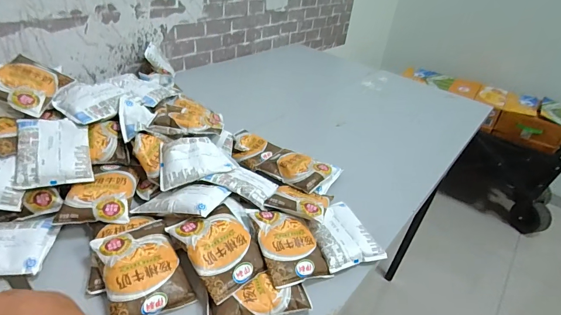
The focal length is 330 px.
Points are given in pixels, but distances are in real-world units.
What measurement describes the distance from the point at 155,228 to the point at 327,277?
0.826 ft

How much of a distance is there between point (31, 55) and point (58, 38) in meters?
0.067

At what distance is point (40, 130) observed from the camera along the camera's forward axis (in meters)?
0.515

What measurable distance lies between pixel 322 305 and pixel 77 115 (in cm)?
49.0

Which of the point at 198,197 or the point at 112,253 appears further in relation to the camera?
the point at 198,197

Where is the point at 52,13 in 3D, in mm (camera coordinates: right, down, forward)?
(-497, -314, 712)

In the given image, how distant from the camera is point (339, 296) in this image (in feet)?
1.470

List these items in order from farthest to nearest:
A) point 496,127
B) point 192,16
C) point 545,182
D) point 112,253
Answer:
point 496,127 → point 545,182 → point 192,16 → point 112,253

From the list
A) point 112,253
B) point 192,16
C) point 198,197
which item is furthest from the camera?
point 192,16

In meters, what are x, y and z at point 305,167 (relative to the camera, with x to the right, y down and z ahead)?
(0.046, 0.019, 0.602)

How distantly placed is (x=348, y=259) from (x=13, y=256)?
1.467 ft

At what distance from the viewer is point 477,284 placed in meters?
1.385

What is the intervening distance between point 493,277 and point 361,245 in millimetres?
1233

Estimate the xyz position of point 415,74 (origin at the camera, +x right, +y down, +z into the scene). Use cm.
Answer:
(77.2, -47.7, 187.6)

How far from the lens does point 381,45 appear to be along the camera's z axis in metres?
2.171

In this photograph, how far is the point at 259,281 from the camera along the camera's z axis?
1.386 ft

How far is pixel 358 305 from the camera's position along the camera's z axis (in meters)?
1.381

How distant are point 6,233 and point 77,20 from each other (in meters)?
0.530

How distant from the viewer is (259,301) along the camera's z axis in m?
0.402

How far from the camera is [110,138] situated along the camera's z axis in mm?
558

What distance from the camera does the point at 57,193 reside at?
50.7 cm

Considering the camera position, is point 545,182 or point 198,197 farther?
point 545,182

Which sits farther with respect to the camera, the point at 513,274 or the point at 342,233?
the point at 513,274
